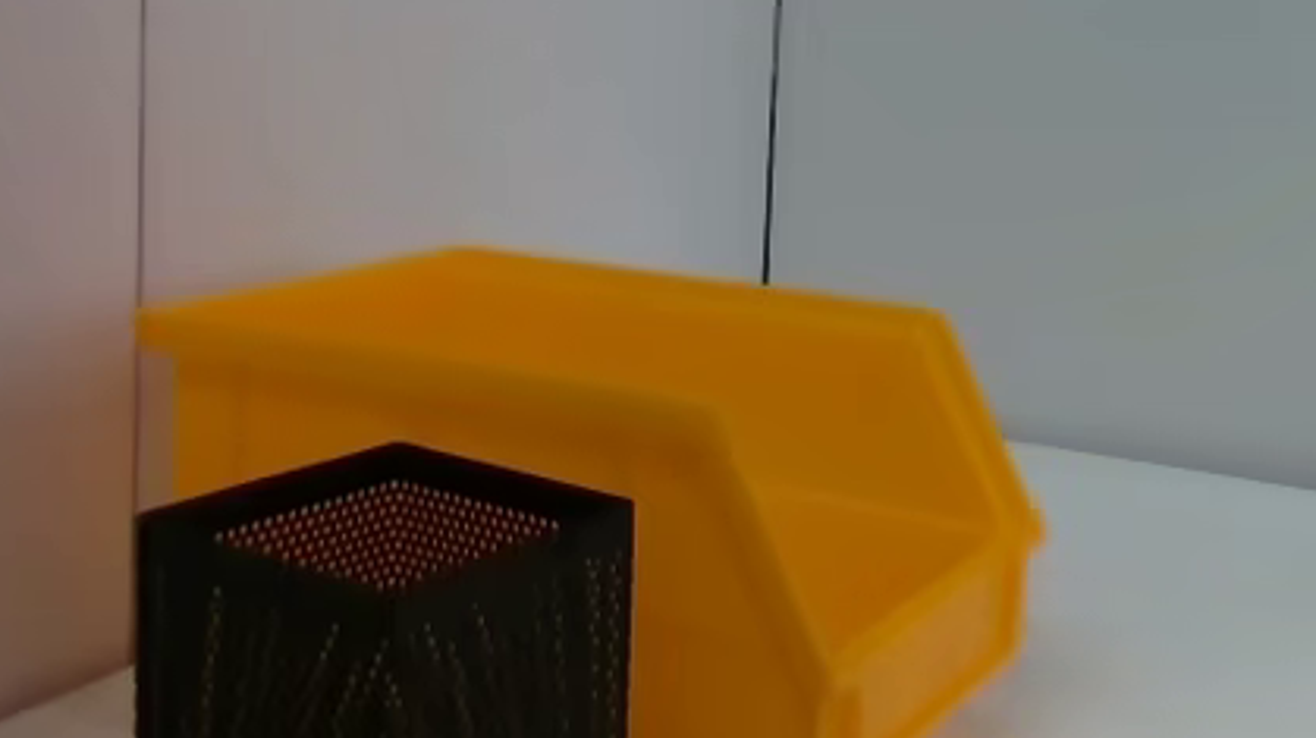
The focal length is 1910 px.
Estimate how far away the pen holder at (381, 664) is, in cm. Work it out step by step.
True span ≈ 9.6 cm
Opposite edges: (139, 653), (629, 653)
Apparent span = 629 − 139 = 490 px
Distance from the camera = focal length × true span / apparent span = 1910 × 9.6 / 490 = 37.4 cm
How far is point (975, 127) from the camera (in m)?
0.900
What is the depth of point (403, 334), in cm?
61.6
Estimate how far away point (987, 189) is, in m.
0.901
